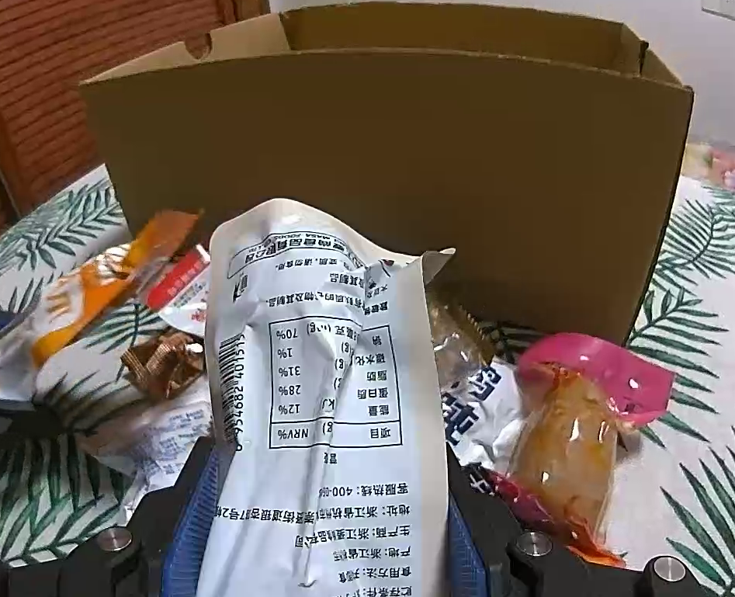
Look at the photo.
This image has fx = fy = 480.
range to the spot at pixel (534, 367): 16.7 cm
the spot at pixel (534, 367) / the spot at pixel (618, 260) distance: 5.7 cm
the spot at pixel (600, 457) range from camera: 12.9 cm
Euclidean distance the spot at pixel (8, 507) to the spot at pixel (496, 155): 24.6 cm
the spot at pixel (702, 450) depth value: 15.5 cm
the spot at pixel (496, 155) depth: 16.7 cm
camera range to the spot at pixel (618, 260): 17.2 cm
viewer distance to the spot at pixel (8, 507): 14.7 cm
